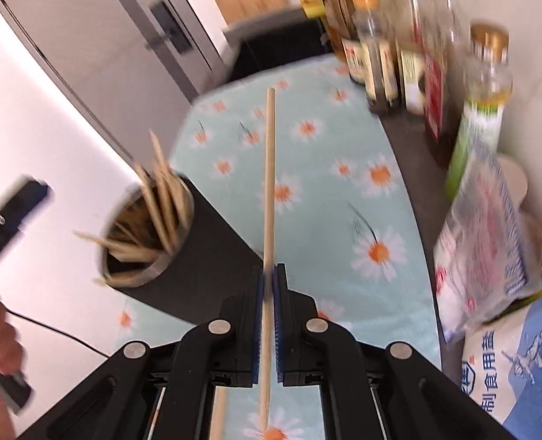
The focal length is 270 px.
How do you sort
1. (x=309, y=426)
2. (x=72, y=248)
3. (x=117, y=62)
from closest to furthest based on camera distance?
(x=309, y=426) → (x=117, y=62) → (x=72, y=248)

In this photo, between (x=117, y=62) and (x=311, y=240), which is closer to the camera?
(x=311, y=240)

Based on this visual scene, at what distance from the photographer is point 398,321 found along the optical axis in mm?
230

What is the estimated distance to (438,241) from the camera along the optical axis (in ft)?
0.736

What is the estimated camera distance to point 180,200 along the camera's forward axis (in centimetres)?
18.8

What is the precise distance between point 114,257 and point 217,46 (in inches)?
42.65

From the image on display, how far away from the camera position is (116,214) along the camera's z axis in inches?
8.58

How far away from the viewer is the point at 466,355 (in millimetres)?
167

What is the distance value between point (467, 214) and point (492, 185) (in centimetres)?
4.7

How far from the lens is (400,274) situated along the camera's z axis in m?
0.254

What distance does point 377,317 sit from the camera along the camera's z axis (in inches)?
9.49

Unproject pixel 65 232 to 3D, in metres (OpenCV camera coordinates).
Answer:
(-1.112, 0.084, 1.160)

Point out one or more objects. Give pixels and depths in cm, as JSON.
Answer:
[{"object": "daisy-print cloth", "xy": [313, 162], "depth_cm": 38.3}]

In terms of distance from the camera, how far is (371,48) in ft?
0.962

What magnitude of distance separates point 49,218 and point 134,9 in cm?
110.1

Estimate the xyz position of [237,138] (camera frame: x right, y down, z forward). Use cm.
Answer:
(-6.1, -15.1, 48.4)

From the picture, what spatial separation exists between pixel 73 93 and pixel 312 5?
4.308 ft

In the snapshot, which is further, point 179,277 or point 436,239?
point 436,239
